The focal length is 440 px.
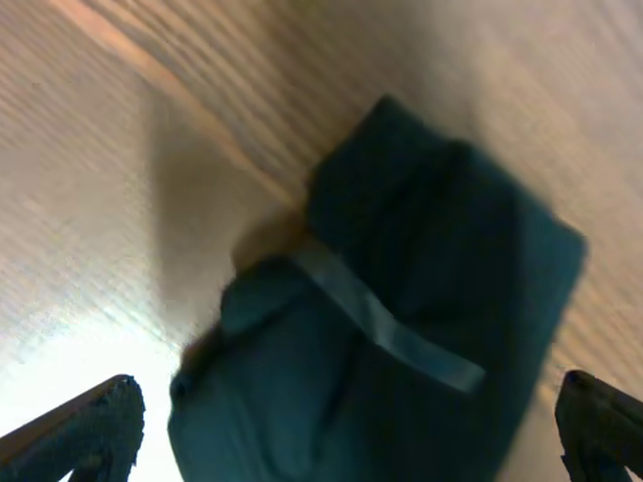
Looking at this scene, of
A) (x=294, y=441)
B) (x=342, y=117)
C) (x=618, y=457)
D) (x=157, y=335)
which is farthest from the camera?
(x=342, y=117)

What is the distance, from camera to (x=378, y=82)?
0.702 feet

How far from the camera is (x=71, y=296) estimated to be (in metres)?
0.177

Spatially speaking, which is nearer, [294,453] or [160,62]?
[294,453]

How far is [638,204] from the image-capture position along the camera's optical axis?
0.260 meters

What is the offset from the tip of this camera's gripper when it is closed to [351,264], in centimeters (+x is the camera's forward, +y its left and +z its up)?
(7.1, -0.8, 2.5)

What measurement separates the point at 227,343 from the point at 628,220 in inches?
9.82

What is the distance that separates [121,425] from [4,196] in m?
0.125

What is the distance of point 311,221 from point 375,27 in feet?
0.360

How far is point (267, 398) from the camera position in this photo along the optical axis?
0.156m

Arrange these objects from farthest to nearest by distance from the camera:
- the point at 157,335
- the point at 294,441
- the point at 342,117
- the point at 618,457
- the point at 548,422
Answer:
the point at 548,422 > the point at 342,117 > the point at 157,335 > the point at 294,441 > the point at 618,457

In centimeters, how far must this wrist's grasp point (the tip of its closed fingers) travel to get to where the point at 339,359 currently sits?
6.8

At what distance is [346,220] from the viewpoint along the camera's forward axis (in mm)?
169

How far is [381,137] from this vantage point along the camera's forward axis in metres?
0.176

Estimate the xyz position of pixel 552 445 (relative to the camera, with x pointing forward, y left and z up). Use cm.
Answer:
(24.1, -13.2, -11.7)

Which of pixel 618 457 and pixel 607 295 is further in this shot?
pixel 607 295

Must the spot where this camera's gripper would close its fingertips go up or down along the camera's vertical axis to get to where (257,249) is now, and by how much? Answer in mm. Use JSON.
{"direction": "up", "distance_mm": 30}

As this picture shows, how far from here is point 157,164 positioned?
186 mm

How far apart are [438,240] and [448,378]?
0.187 ft

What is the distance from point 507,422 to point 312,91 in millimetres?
179

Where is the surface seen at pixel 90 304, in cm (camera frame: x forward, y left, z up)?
(17.9, 9.3, -2.6)

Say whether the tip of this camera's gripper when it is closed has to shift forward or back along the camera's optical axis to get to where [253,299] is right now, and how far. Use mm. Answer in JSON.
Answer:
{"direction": "forward", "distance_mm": 69}

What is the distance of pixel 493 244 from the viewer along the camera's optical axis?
0.584 ft

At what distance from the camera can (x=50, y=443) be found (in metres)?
0.073

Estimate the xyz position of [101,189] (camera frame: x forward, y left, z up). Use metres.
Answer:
(0.180, 0.089, 0.021)

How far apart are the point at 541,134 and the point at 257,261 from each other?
0.174 m

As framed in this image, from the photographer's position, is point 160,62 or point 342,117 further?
point 342,117
